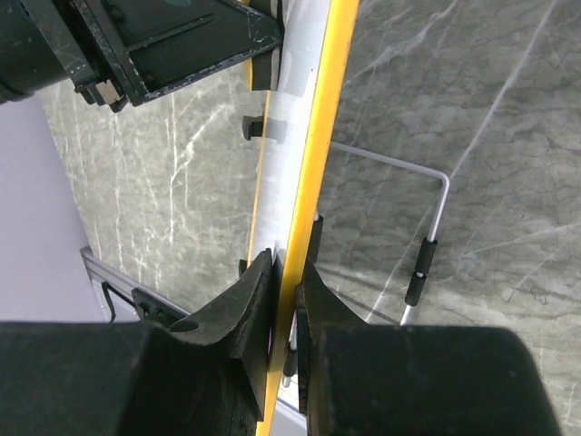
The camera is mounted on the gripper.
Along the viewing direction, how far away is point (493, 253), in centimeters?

24.0

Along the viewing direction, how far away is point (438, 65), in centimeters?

21.8

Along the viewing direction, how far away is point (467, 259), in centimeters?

25.2

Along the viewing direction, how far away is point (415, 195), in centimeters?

25.8

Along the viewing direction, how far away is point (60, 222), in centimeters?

70.2

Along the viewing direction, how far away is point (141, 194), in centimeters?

50.7

